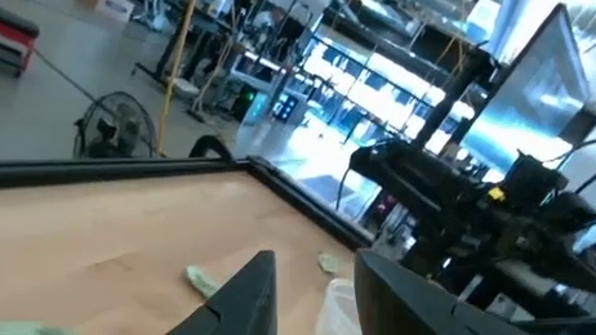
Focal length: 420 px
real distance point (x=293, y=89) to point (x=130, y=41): 87.9 in
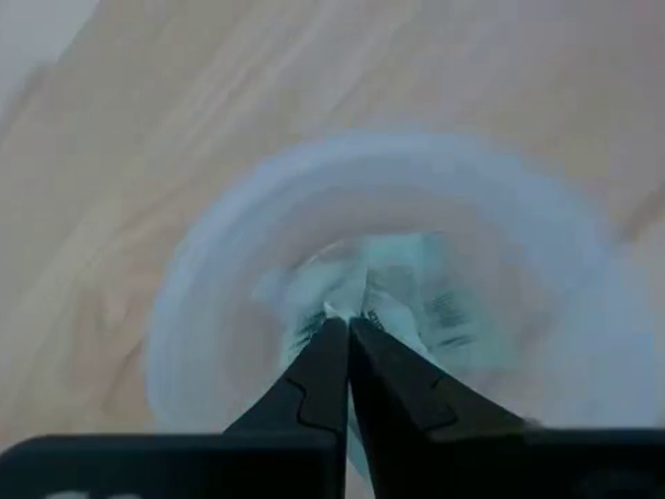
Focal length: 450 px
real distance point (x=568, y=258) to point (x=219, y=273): 4.5 in
